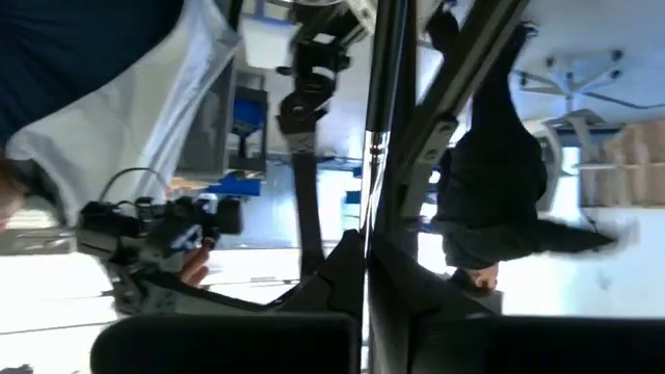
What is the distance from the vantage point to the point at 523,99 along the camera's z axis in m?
2.99

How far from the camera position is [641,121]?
339.1cm

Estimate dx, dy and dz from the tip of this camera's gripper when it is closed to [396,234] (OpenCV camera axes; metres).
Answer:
(0.037, 0.016, 0.143)

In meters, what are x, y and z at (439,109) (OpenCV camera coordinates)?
(0.068, -0.050, 0.213)

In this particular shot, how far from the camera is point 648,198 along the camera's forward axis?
11.278ft

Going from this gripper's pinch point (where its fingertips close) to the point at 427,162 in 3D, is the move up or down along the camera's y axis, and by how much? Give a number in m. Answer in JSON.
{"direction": "up", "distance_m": 0.036}

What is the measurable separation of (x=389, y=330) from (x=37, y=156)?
0.91m

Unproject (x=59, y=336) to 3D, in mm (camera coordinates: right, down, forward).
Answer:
(-3010, 1631, 3695)

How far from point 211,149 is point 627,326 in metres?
1.19

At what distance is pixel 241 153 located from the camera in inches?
121.01

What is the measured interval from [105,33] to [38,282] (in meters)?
4.41

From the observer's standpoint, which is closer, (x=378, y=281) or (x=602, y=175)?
(x=378, y=281)

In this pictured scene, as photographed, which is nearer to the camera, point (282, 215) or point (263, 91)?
point (263, 91)

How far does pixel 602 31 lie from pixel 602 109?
1459mm

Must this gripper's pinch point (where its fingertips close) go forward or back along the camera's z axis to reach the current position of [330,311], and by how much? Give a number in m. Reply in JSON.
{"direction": "back", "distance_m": 0.050}

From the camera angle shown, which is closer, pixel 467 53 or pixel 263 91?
pixel 467 53

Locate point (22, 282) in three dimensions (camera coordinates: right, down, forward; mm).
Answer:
(-3401, 1028, 3674)

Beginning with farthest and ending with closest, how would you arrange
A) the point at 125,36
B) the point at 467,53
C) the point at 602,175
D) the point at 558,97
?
1. the point at 602,175
2. the point at 558,97
3. the point at 125,36
4. the point at 467,53

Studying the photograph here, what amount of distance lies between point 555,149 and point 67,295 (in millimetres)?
5110

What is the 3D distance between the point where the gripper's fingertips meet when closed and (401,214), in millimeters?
145

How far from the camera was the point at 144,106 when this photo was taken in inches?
29.59

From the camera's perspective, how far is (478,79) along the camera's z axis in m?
0.20

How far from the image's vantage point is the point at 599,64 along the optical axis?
236.9 centimetres

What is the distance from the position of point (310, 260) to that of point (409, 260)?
42.2 centimetres

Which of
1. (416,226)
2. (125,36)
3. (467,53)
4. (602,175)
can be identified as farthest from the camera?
(602,175)

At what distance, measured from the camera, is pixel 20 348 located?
3535mm

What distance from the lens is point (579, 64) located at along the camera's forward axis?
94.07 inches
